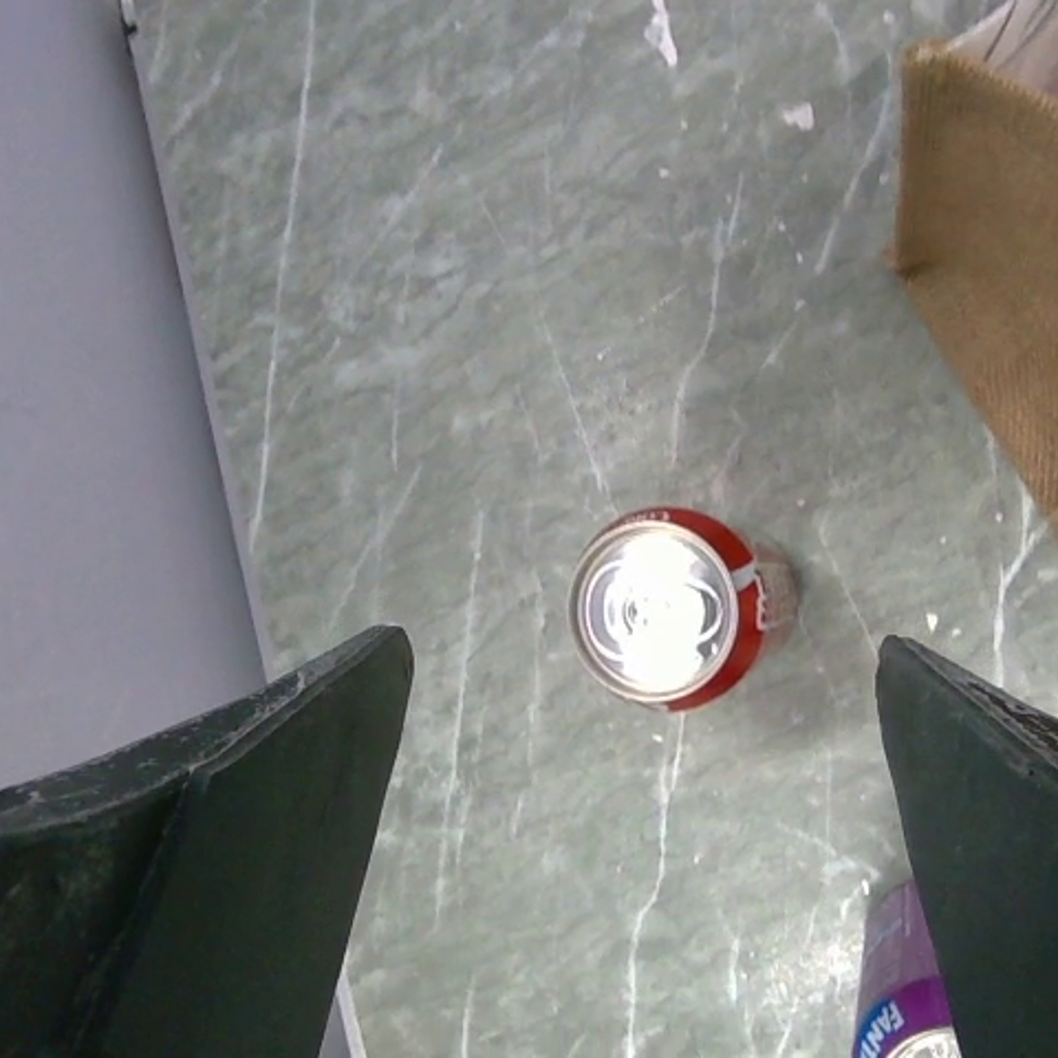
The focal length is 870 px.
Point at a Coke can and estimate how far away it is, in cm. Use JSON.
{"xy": [682, 600], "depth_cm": 25.9}
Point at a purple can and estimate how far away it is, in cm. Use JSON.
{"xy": [902, 1008], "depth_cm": 24.8}
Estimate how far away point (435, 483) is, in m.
0.41
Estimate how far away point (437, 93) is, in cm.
42.0
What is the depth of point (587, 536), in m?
0.39
